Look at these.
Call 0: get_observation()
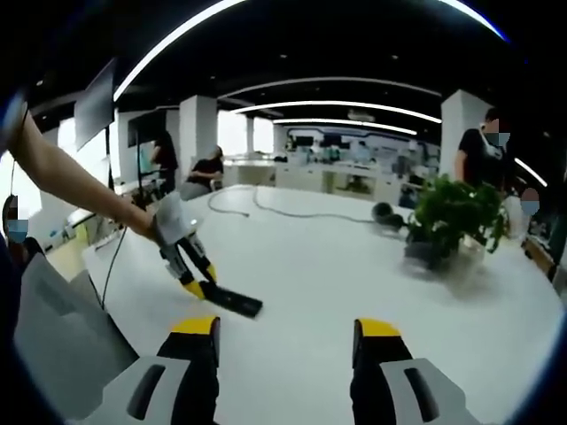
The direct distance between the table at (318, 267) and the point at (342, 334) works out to 20.4cm.
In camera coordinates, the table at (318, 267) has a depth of 46.1cm.
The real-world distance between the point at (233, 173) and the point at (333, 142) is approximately 223.1cm.
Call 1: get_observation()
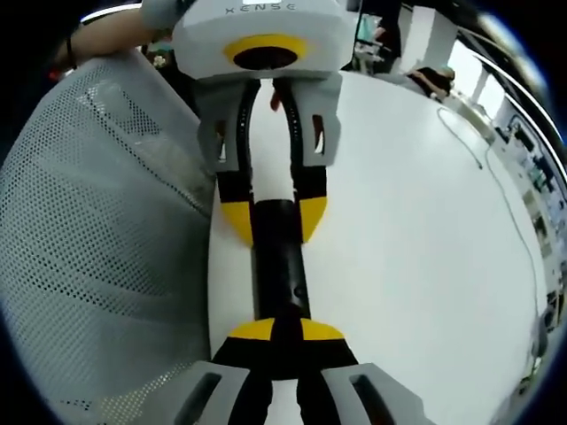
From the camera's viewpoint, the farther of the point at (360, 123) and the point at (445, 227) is the point at (360, 123).
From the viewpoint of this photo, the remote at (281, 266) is 16.0cm away.
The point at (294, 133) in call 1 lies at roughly 11.7cm from the camera.
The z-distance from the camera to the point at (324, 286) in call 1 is 16.7cm.
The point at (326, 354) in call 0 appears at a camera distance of 24.4cm.
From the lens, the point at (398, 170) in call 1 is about 23.9cm away.
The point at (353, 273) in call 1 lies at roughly 17.2cm from the camera.
